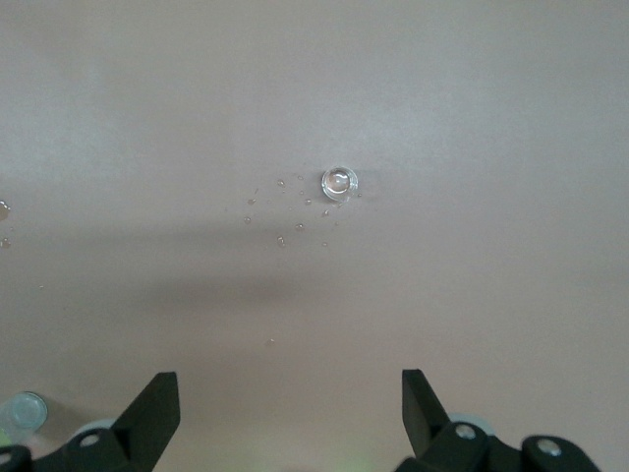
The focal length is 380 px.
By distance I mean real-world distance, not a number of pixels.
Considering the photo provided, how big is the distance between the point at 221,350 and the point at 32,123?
18.61 inches

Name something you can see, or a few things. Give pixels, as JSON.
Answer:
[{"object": "small clear glass", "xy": [340, 182]}]

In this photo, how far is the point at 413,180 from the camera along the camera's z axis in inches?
23.82

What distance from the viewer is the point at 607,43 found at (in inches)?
22.53

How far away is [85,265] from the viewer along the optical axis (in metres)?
0.630

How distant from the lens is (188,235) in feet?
2.036

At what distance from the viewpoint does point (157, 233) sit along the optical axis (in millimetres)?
620

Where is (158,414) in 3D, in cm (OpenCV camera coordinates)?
(-5.4, 6.1, 12.9)

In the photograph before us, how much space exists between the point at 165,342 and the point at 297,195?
1.120 feet

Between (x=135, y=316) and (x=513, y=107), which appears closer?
(x=513, y=107)

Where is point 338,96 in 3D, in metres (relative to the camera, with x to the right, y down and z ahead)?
(0.034, -0.216, 0.583)

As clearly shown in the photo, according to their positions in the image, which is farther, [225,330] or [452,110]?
[225,330]

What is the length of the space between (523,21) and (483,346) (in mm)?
521

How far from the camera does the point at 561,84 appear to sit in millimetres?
581

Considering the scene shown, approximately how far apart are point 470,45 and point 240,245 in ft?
1.547

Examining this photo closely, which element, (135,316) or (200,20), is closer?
(200,20)

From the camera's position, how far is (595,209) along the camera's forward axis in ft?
2.008

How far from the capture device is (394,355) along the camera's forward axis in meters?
0.655
